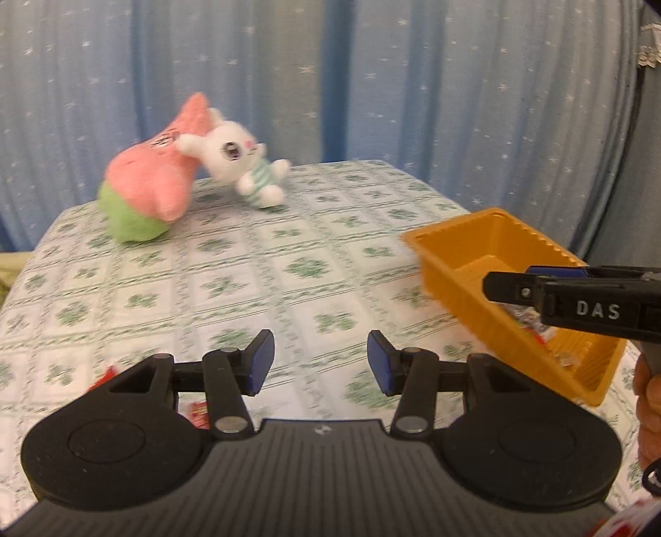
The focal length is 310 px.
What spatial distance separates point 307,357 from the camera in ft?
0.876

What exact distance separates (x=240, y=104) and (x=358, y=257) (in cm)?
51.5

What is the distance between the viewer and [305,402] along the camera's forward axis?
0.757 ft

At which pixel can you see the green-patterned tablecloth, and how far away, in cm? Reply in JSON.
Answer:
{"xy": [289, 264], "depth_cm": 37.1}

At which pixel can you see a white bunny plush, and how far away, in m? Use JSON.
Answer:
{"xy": [244, 163], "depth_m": 0.432}

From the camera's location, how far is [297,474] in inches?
1.83

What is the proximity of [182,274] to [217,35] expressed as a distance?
56.5cm

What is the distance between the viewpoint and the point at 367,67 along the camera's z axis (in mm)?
633

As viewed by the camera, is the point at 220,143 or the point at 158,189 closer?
the point at 158,189

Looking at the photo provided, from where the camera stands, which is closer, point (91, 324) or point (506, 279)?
point (506, 279)

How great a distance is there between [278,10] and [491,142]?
0.657 metres

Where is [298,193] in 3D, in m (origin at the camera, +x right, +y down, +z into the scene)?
(-0.043, -0.121, 0.542)

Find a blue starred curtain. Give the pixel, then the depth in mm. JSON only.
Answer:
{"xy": [372, 83], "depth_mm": 657}

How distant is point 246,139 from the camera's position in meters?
0.436

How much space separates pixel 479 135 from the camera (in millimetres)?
746

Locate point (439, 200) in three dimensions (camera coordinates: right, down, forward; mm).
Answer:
(220, -114, 542)

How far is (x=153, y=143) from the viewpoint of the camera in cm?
39.1

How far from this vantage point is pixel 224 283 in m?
0.338

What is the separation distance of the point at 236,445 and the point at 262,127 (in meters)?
0.727

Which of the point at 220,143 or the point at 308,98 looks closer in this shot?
the point at 220,143

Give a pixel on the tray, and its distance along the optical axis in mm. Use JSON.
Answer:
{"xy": [455, 252], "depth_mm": 367}
